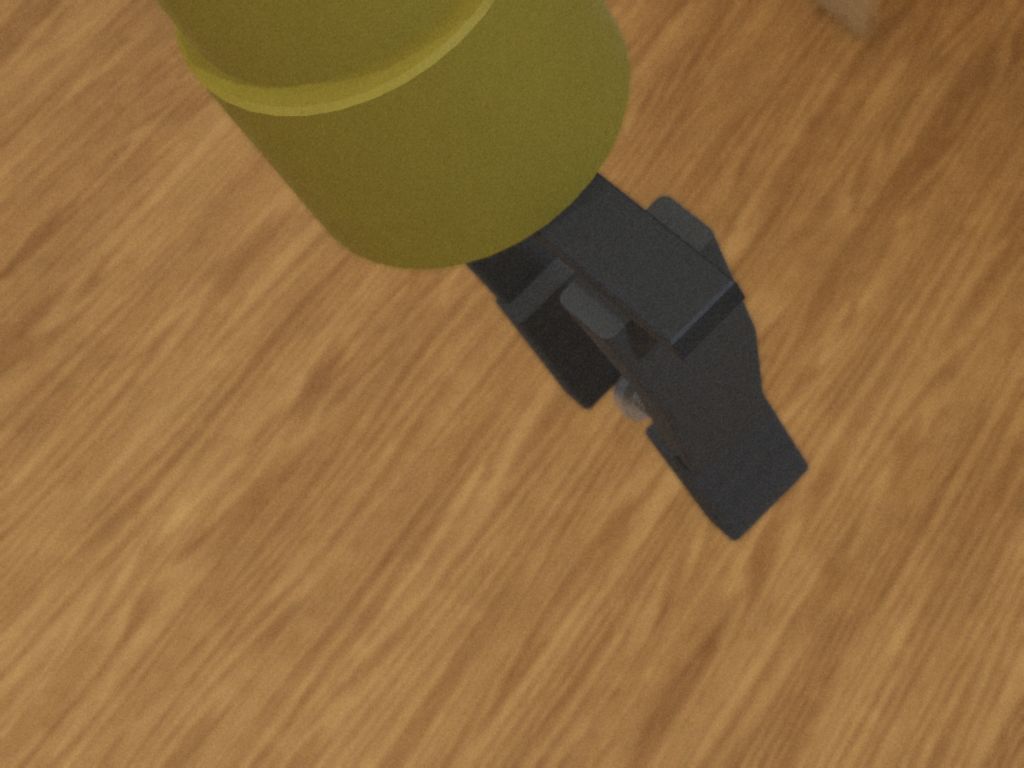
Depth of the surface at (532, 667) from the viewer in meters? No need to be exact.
1.6
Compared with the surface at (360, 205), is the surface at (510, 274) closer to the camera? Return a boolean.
False
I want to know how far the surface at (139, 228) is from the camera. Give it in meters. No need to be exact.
1.9
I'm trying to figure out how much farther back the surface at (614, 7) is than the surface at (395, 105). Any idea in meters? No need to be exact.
1.7
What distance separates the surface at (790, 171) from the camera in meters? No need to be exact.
1.9
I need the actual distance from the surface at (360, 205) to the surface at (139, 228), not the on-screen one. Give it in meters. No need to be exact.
1.5
